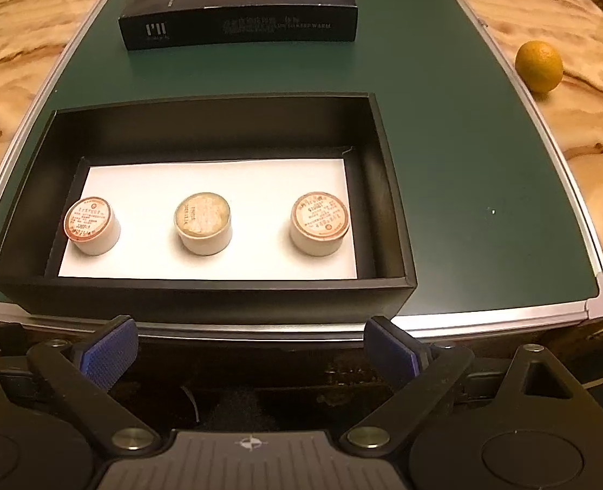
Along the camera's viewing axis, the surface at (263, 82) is 0.38 meters out.
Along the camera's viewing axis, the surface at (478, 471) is 0.05 meters out.
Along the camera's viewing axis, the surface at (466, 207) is 0.31 meters out.
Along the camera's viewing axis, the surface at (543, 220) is 0.31 meters out.
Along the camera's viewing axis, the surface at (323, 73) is 0.39 meters out.
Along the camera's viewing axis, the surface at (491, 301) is 0.27 meters out.
